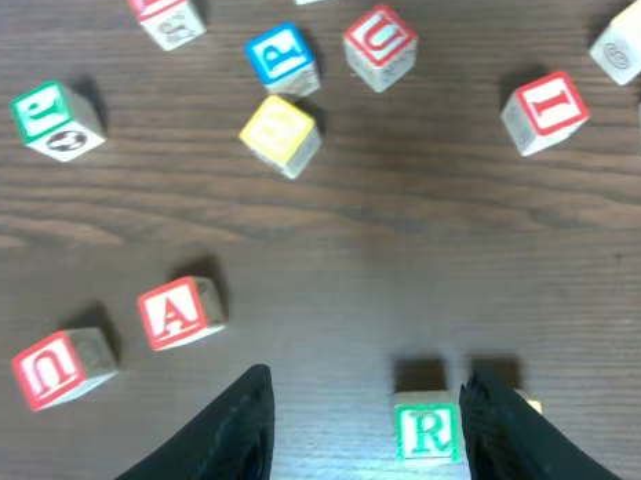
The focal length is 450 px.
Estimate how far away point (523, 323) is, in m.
0.248
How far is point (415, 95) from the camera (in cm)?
27.1
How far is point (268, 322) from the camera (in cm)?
25.5
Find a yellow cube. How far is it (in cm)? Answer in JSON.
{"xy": [280, 134], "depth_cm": 24.0}
